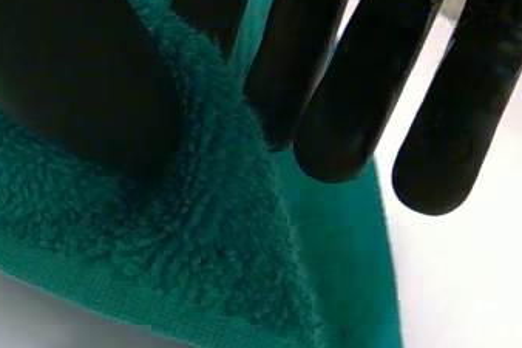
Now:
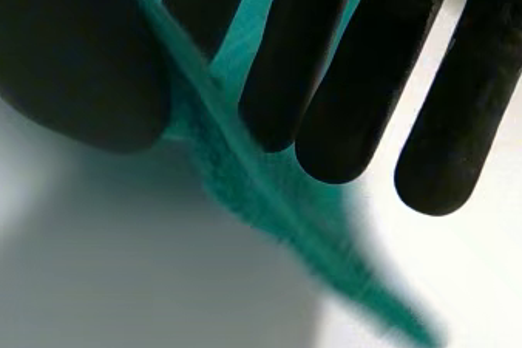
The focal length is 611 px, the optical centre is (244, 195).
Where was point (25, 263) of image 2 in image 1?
out of view
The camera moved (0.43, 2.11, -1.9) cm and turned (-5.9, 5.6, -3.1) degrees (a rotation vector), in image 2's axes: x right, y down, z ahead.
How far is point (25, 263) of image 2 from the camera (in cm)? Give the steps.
Same point in image 1: out of view, so can't triangulate
Depth by eye ≈ 23.1 cm
